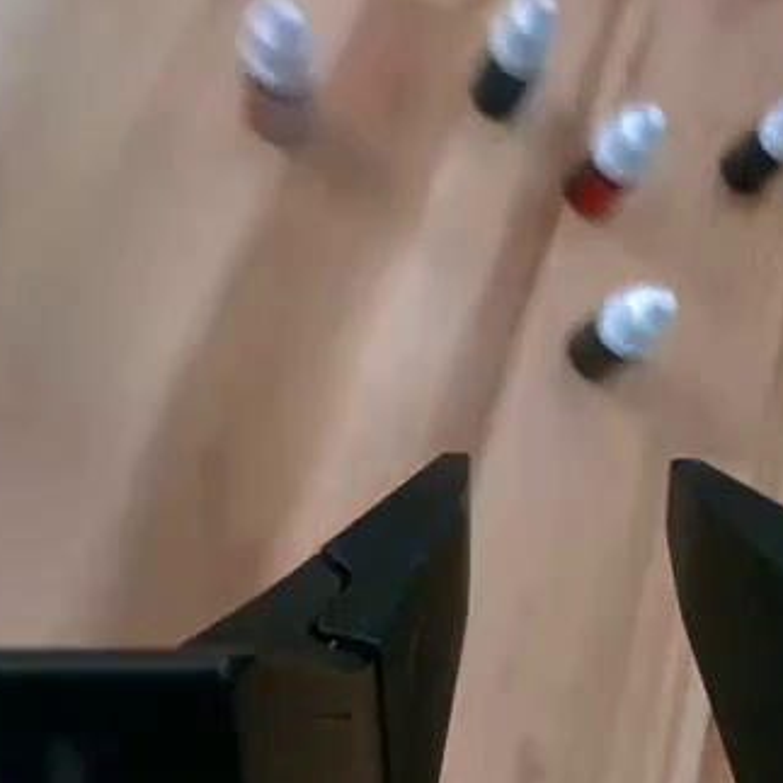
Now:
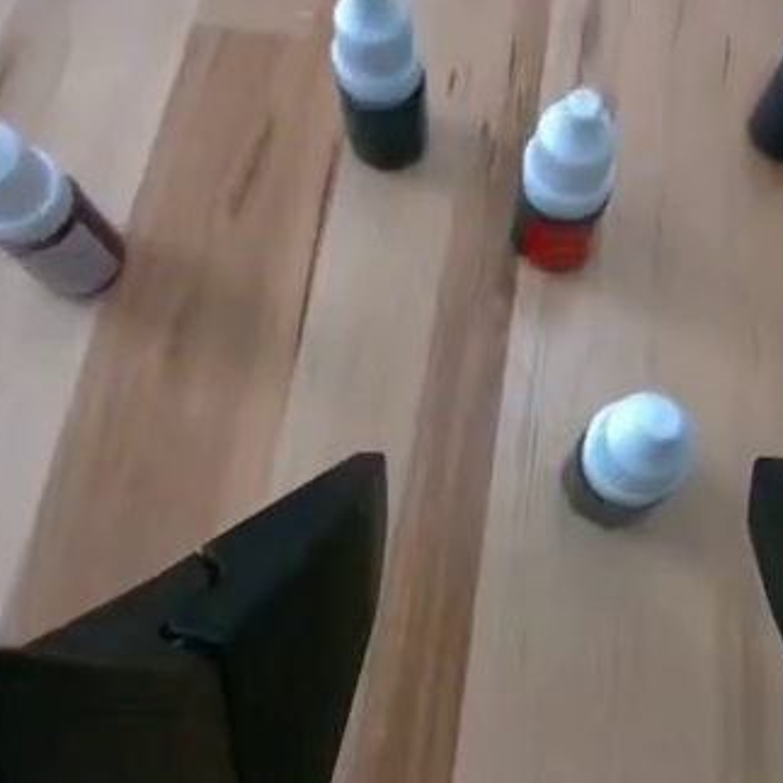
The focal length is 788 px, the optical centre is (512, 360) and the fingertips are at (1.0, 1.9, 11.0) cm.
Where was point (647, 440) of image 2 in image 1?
[654, 312]
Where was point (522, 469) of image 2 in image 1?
[540, 338]
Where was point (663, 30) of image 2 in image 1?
[680, 83]
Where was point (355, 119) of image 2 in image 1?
[490, 81]
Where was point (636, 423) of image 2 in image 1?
[651, 298]
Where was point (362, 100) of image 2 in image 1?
[505, 71]
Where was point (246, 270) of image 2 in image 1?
[387, 157]
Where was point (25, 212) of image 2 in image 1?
[293, 77]
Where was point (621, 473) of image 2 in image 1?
[631, 330]
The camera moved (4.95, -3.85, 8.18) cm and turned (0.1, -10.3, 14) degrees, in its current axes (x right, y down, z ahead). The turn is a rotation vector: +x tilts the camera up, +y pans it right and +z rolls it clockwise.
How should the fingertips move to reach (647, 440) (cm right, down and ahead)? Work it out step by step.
Same point in image 1: (654, 312)
Lens distortion: small
Corrected for the turn = (654, 312) rotated by (-0.1, 10.3, -14) degrees = (788, 259)
Shift in y = 259 − 440 = -181 px
Pixels from centre = 259 − 360 = -101 px
Depth = (focal length × move down − pixels from centre × move ahead) ÷ shift = (788 × (-3.85) − (-101) × 8.18) ÷ (-181) = (-3033.8 − (-826.18)) ÷ (-181) = -2207.62 ÷ (-181) = 12.2 cm
Right of the camera = (x − centre x) × depth ÷ focal length = (647 − 512) × 12.2 ÷ 788 = 2.1 cm
Down from the camera = (y − centre y) × depth ÷ focal length = (440 − 360) × 12.2 ÷ 788 = 1.2 cm
From the fingertips = (right, down, depth) − fingertips = (2.1, 1.2, 12.2) − (1.0, 1.9, 11.0) = (1.1, -0.7, 1.2) cm
If I closed now, would that point be between the fingertips? maybe
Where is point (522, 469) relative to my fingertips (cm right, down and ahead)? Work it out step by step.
Same point in image 1: (540, 338)
Lens distortion: small
Corrected for the turn = (540, 338) rotated by (-0.1, 10.3, -14) degrees = (677, 315)
Shift in x = 677 − 522 = 155 px
Pixels from centre = 677 − 512 = 165 px
Depth = (focal length × move right − pixels from centre × move ahead) ÷ shift = (788 × 4.95 − 165 × 8.18) ÷ 155 = (3900.6 − 1349.7) ÷ 155 = 2550.9 ÷ 155 = 16.5 cm
Right of the camera = (x − centre x) × depth ÷ focal length = (522 − 512) × 16.5 ÷ 788 = 0.2 cm
Down from the camera = (y − centre y) × depth ÷ focal length = (469 − 360) × 16.5 ÷ 788 = 2.3 cm
From the fingertips = (right, down, depth) − fingertips = (0.2, 2.3, 16.5) − (1.0, 1.9, 11.0) = (-0.8, 0.4, 5.5) cm
If I closed now, would that point be between the fingertips? no
